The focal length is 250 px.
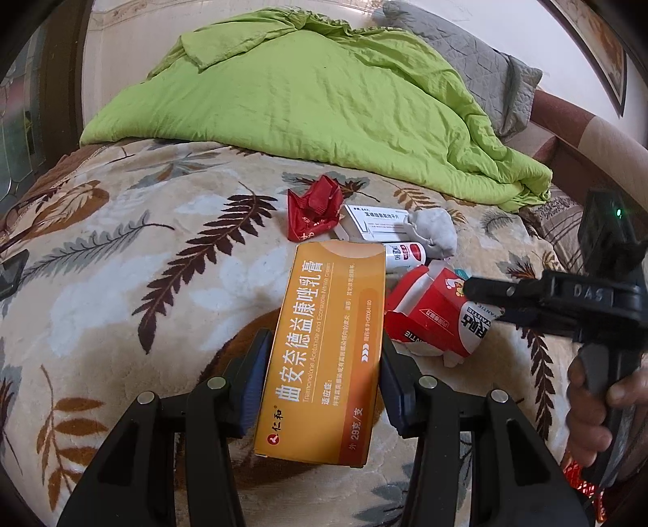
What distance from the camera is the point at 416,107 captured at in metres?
0.505

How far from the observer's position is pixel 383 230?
26.2 cm

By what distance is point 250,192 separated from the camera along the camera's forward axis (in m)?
0.306

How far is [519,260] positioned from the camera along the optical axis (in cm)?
35.6

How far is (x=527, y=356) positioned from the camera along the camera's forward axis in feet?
0.621

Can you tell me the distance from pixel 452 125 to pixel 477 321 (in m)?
0.609

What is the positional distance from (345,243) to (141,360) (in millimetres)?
148

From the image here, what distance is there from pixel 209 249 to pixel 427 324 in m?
0.196

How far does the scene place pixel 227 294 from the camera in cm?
18.4

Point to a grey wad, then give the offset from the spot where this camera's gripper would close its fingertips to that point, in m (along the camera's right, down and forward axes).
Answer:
(433, 233), offset (0.119, -0.073, 0.115)

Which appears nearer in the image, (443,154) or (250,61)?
(250,61)

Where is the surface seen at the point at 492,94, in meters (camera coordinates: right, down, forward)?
(0.621, -0.641, 0.574)

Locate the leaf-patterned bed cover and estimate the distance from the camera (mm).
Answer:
(122, 284), 157 mm

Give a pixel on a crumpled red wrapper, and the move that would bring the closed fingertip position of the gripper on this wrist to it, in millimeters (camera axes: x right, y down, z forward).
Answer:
(313, 211), offset (-10, -99, 138)

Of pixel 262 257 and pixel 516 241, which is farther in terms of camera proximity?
pixel 516 241

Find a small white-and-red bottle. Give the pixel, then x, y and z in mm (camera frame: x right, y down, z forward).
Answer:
[405, 256], at (82, -14, 238)

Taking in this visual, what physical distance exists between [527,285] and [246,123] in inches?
19.04

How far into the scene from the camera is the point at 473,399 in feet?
0.221

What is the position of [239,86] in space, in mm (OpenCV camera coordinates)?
(-169, -372, 382)

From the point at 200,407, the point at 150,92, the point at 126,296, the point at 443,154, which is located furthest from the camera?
the point at 443,154

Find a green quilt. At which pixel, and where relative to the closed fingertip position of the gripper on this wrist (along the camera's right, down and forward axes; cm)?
[316,110], offset (-1.2, -36.2, 30.4)

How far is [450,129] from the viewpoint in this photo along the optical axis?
0.526 metres

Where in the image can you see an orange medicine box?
(324, 357)
